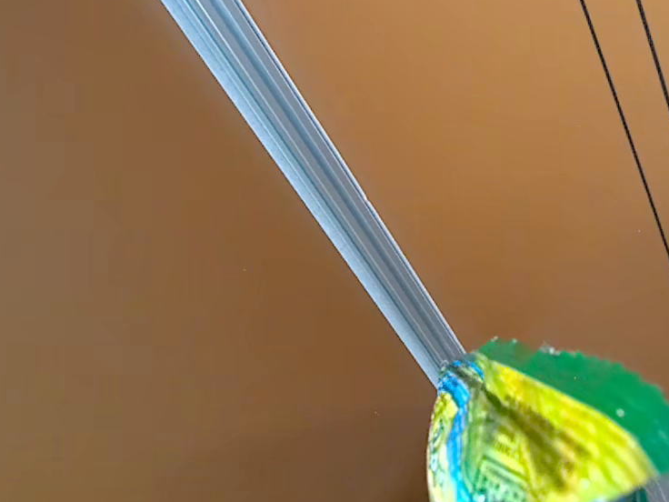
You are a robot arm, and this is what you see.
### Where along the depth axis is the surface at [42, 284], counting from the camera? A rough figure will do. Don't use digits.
twenty-two inches

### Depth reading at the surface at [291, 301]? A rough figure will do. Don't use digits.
twenty-seven inches

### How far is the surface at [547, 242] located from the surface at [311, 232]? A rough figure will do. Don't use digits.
ten inches

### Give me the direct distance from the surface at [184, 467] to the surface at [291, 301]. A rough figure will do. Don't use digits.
seven inches

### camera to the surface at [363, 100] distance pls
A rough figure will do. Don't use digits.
twenty-four inches

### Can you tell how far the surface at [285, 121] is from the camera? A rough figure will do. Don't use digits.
twenty-six inches

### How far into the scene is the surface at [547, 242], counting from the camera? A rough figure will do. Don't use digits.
twenty-two inches

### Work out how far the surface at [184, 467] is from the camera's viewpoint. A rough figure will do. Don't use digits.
twenty-four inches

